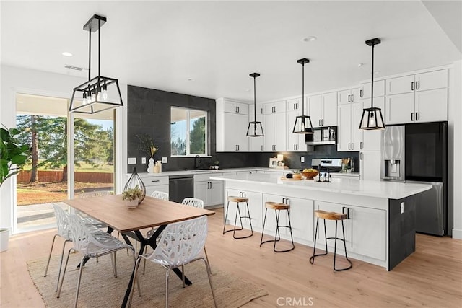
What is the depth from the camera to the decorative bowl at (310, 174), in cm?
439.5
